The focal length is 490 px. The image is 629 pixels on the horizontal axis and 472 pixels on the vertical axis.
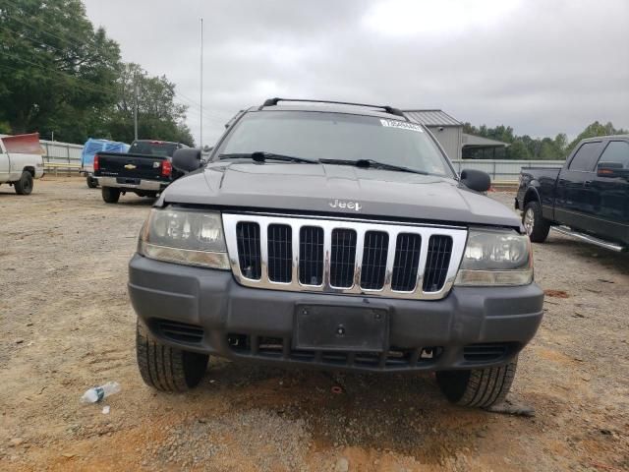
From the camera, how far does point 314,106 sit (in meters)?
3.98

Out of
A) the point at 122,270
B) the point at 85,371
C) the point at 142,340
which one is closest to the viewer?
the point at 142,340

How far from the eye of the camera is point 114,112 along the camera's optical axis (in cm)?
7012

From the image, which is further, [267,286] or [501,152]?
[501,152]

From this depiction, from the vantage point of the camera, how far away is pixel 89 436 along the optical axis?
7.63ft

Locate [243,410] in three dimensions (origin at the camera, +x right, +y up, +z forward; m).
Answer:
(-0.38, -0.92, 2.57)

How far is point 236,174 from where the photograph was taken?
2.58 m

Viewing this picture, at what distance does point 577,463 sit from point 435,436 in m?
0.65

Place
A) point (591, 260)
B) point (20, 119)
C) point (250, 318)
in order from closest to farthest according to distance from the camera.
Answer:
point (250, 318) < point (591, 260) < point (20, 119)

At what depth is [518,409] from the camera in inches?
108

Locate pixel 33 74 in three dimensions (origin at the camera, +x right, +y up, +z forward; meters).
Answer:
(-22.11, 12.74, 38.34)

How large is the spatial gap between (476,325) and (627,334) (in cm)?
287

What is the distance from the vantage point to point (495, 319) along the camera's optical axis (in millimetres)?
2115

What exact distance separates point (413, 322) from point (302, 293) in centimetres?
48

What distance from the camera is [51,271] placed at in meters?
5.30

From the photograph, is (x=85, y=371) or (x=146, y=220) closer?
(x=146, y=220)

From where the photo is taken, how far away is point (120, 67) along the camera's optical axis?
48.5m

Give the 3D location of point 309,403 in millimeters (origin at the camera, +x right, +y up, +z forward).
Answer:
(-30, -923, 2680)

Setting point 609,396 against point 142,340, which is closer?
point 142,340

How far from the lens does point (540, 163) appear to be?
25.5m

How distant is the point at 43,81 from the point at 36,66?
4.87 feet

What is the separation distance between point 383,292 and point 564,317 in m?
3.25

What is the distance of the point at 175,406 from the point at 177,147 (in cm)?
1328
